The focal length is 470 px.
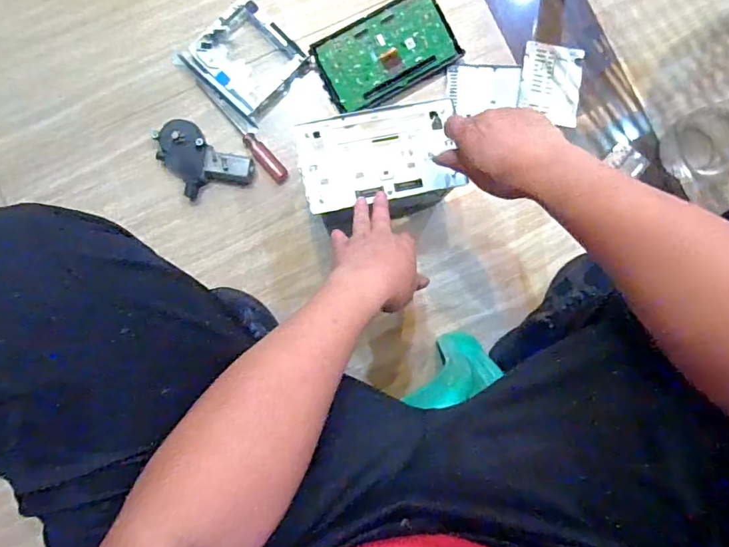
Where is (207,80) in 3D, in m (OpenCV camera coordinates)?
(-0.240, -0.297, 0.713)

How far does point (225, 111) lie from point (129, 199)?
0.677 feet

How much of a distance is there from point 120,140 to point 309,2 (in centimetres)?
37.7

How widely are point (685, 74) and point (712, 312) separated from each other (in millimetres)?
645

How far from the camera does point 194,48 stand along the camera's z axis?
0.704m

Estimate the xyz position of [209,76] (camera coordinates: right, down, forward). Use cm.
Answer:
(-23.5, -30.0, 70.4)

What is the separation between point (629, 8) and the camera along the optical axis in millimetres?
720

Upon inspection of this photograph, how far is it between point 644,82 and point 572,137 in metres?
0.149

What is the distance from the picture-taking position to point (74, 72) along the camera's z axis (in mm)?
742

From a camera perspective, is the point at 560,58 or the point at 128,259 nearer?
the point at 128,259

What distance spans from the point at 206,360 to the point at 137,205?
0.462 m

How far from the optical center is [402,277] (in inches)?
17.76

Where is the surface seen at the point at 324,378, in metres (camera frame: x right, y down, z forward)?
(-0.029, 0.078, 0.363)

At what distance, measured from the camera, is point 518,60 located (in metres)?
0.718

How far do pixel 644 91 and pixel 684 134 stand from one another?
0.308 ft

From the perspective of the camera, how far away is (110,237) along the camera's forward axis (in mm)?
361

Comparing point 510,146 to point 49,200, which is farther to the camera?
point 49,200

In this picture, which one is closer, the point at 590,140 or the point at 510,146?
the point at 510,146

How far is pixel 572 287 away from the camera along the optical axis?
65.9cm

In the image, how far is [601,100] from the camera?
2.383ft

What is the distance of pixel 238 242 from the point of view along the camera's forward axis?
734 mm
